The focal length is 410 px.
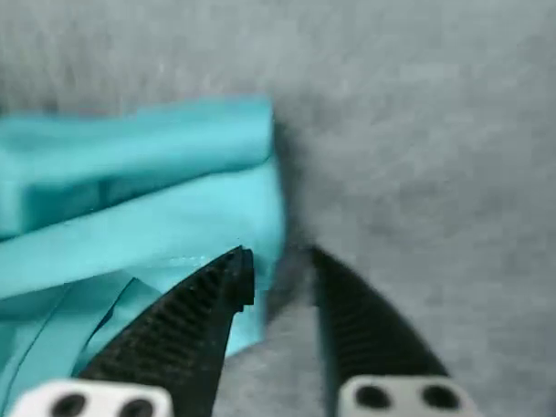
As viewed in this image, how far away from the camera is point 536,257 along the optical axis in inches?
6.32

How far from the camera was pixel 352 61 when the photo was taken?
6.04 inches

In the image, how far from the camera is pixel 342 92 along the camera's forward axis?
0.509ft

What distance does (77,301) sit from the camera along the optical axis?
0.519 feet

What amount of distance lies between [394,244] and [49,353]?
13.6 cm

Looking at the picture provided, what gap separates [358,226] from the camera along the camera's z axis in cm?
16.2

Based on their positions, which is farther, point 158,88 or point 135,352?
point 158,88

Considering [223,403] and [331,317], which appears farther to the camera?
[223,403]

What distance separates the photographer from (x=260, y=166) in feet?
0.48

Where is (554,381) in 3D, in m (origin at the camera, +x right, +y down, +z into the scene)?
(0.111, 0.070, 0.167)

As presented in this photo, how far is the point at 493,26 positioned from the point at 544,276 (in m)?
0.10

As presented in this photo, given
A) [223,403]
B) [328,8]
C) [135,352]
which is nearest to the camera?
[135,352]

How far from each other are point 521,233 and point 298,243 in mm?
85

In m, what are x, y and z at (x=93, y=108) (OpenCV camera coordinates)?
(-0.072, -0.039, 0.162)

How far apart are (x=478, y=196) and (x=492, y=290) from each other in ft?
0.12

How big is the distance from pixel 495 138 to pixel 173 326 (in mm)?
131

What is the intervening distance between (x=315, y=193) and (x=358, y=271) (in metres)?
0.04

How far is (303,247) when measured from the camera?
165 mm

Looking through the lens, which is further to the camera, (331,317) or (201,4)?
(201,4)

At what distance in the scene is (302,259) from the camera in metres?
0.17

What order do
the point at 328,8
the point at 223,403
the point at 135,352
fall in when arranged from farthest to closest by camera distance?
the point at 223,403 → the point at 328,8 → the point at 135,352

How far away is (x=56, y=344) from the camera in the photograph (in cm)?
15.4

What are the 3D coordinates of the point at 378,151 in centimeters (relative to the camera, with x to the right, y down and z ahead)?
(3.8, -2.1, 15.7)
